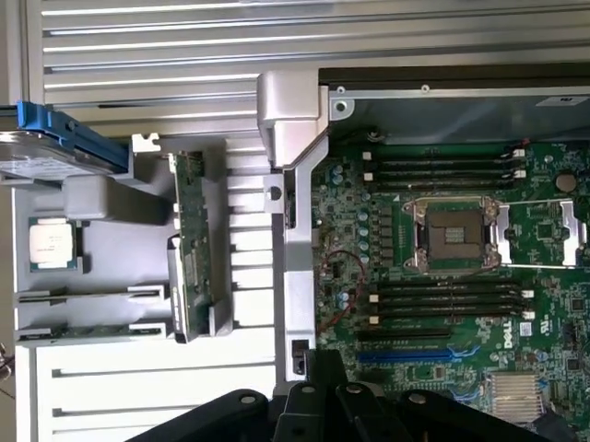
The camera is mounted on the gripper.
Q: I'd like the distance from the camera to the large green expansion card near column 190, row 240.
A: 30.7 cm
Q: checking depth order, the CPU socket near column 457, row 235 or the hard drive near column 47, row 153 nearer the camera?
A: The hard drive
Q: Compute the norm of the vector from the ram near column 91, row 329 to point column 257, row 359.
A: 17.0 cm
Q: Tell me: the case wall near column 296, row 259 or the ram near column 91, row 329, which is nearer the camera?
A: The case wall
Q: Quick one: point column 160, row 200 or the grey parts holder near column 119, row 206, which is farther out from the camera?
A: Point column 160, row 200
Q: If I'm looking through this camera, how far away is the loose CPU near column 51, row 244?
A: 35.6 cm
